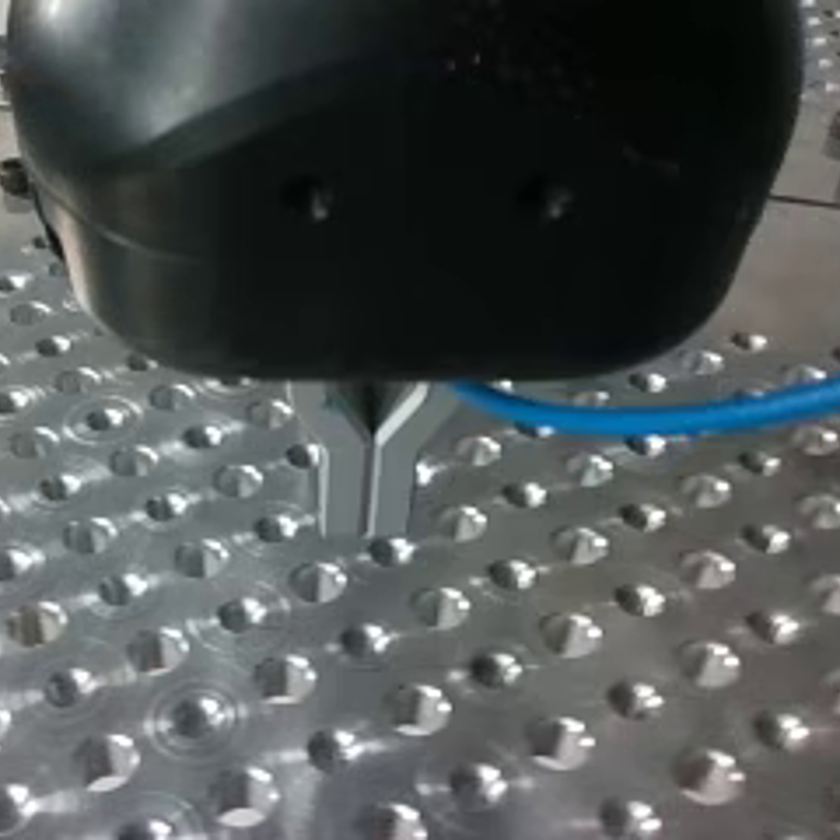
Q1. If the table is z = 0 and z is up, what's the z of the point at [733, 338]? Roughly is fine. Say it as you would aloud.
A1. Zero centimetres

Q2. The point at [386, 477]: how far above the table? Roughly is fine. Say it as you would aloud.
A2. Two centimetres

